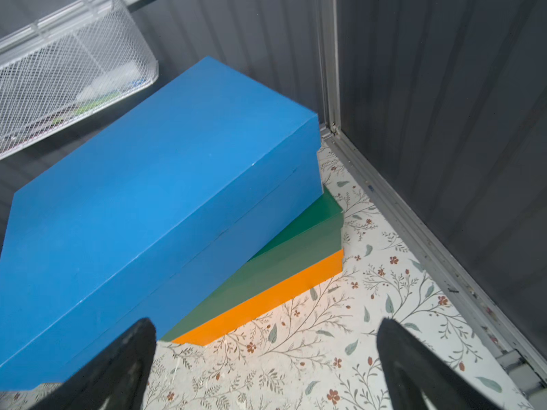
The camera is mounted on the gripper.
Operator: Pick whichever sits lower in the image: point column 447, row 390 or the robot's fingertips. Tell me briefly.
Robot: Point column 447, row 390 is lower in the image.
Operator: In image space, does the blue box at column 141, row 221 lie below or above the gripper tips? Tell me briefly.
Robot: In the 2D image, the blue box at column 141, row 221 is above the gripper tips.
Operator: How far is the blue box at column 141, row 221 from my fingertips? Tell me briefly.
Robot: Distance is 16.7 centimeters.
